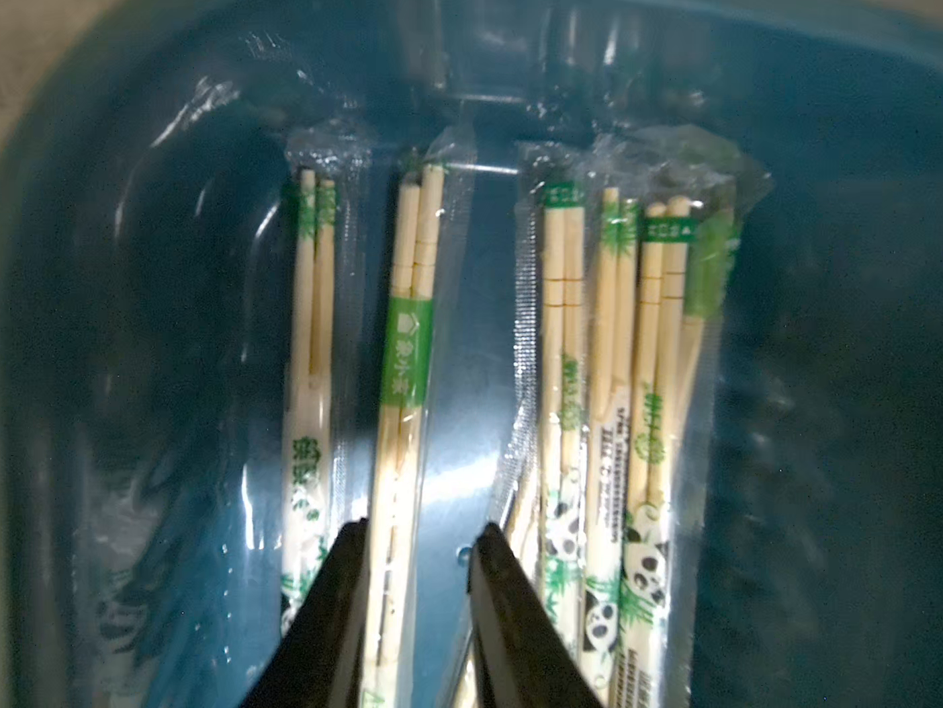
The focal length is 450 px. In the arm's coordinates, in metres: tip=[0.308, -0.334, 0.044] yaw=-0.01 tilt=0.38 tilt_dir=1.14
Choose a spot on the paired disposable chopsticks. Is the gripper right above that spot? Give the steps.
Paired disposable chopsticks: at (407, 349)
Where the gripper would land: (396, 484)
Offset right in the image ≈ 0.003 m
Offset up in the image ≈ 0.034 m
Image right, in the arm's axes = (cos(yaw), sin(yaw)) = (cos(-0.01), sin(-0.01)) = (1.000, -0.010)
Image up, in the arm's axes = (-sin(yaw), cos(yaw)) = (0.010, 1.000)
Move = offset right × image right + offset up × image up = 0.003 × (1.000, -0.010) + 0.034 × (0.010, 1.000) = (0.003, 0.034) m
New position = tip + move = (0.308, -0.334) + (0.003, 0.034) = (0.311, -0.300) m
Distance to move = √(0.003² + 0.034²) = 0.034 m
Lined up (within 0.02 m)? 0.034 ≥ 0.02, so no
